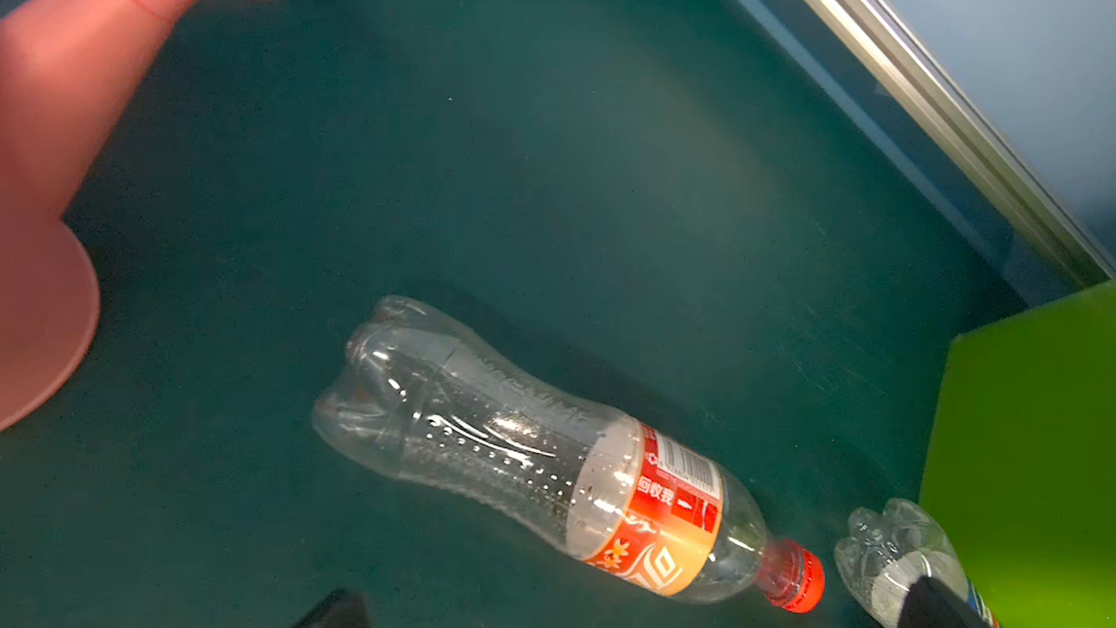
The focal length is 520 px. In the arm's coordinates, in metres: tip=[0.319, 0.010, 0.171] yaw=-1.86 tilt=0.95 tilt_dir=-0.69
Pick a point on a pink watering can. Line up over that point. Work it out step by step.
Pink watering can: at (41, 123)
Spot straight below the gripper: (443, 561)
Error right in the picture ≈ -0.133 m
Error up in the picture ≈ 0.107 m
Picture right, in the arm's axes = (cos(yaw), sin(yaw)) = (cos(-1.86), sin(-1.86)) = (-0.285, -0.958)
Picture up, in the arm's axes = (-sin(yaw), cos(yaw)) = (0.958, -0.285)
Move = error right * picture right + error up * picture up = -0.133 * (-0.285, -0.958) + 0.107 * (0.958, -0.285) = (0.140, 0.097) m
Goal = tip + move = (0.319, 0.010) + (0.140, 0.097) = (0.459, 0.107) m
Distance to move = sqrt(0.140^2 + 0.097^2) = 0.170 m
Already lined up (within 0.02 m)? 0.170 >= 0.02, so no
